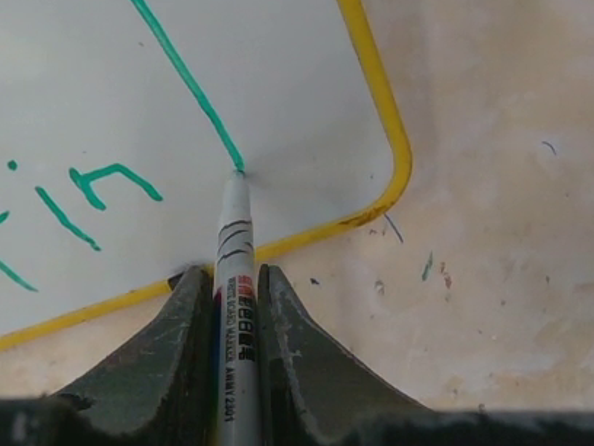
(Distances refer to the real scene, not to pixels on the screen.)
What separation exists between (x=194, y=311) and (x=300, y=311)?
1.9 cm

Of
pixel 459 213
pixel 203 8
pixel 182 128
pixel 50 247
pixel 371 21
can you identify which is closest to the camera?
pixel 203 8

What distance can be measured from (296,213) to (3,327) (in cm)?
12.8

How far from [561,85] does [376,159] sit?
9.3cm

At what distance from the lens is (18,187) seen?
20.2cm

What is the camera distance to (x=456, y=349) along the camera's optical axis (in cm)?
24.0

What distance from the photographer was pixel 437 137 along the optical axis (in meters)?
0.256

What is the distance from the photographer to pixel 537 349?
23.4 cm

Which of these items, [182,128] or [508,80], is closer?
[182,128]

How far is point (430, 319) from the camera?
0.244 m

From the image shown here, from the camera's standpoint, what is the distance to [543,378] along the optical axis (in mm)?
232

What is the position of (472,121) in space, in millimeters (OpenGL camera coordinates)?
(70, 41, -254)

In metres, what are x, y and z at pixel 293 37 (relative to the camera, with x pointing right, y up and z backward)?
(-0.001, 0.053, -0.177)

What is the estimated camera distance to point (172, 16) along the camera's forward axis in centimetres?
17.0

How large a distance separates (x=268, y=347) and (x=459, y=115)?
0.179m

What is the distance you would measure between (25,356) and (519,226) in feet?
0.709

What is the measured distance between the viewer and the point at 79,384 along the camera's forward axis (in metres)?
0.080

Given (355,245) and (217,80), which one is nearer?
(217,80)

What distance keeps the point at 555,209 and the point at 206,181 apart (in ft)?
0.431

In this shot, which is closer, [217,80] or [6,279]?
[217,80]

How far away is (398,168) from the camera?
0.211 m

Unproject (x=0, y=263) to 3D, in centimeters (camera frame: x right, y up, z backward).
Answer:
(-10.8, -1.5, -22.3)

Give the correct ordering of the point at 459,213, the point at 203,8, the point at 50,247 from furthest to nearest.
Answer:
the point at 459,213
the point at 50,247
the point at 203,8
